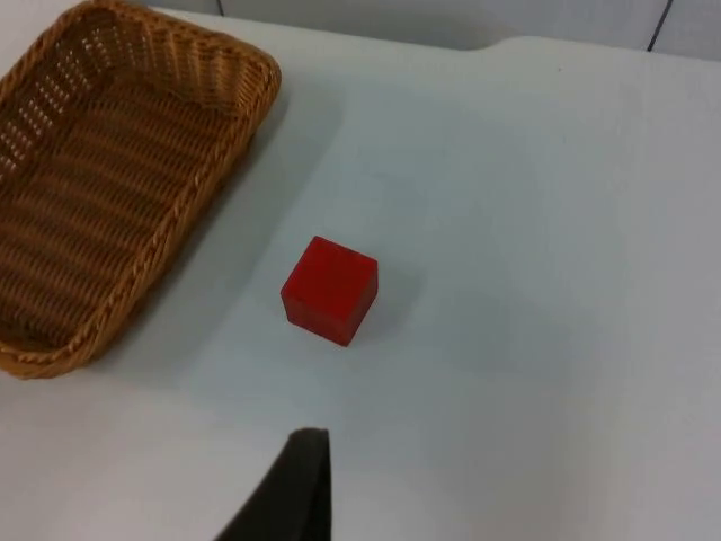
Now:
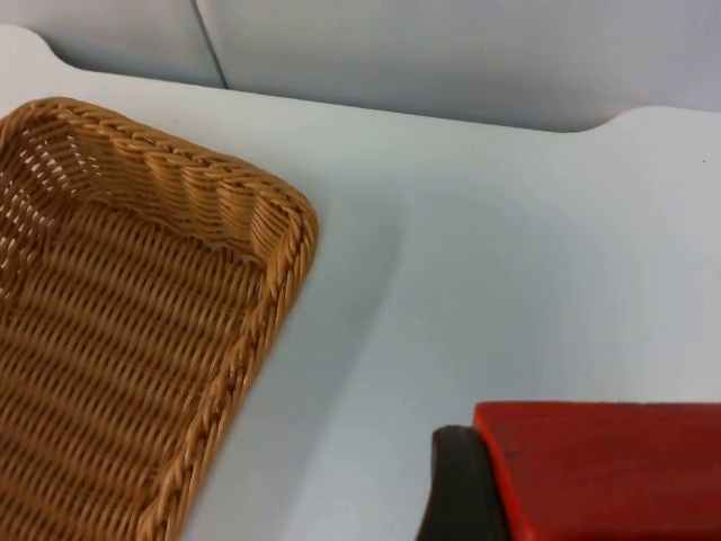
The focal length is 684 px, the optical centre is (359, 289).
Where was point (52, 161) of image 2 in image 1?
[100, 44]
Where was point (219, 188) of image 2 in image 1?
[215, 56]
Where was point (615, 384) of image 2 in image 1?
[484, 203]
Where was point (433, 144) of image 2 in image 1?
[370, 55]
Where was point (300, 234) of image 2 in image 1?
[268, 80]
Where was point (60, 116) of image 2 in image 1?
[110, 8]
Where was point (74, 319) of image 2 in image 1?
[107, 148]
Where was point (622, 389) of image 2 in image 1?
[488, 205]
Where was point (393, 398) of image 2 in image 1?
[329, 208]
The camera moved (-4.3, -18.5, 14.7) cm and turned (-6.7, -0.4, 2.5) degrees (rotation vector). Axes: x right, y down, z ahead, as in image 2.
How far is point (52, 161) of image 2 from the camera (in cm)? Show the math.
Same point in image 1: (100, 44)
Lens distortion: small
Corrected for the turn = (100, 44) rotated by (6.7, 0.4, -2.5) degrees = (80, -37)
Disparity in y = -37 − 161 = -198 px
Pixels from centre = -37 − 289 = -326 px
Depth = (focal length × move down − pixels from centre × move ahead) / disparity = (684 × (-18.5) − (-326) × 14.7) / (-198) = (-12654 − (-4792.2)) / (-198) = -7861.8 / (-198) = 39.7 cm
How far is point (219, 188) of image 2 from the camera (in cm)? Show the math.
Same point in image 1: (215, 56)
Lens distortion: small
Corrected for the turn = (215, 56) rotated by (6.7, 0.4, -2.5) degrees = (201, -30)
Disparity in y = -30 − 188 = -218 px
Pixels from centre = -30 − 289 = -319 px
Depth = (focal length × move down − pixels from centre × move ahead) / disparity = (684 × (-18.5) − (-319) × 14.7) / (-218) = (-12654 − (-4689.3)) / (-218) = -7964.7 / (-218) = 36.5 cm
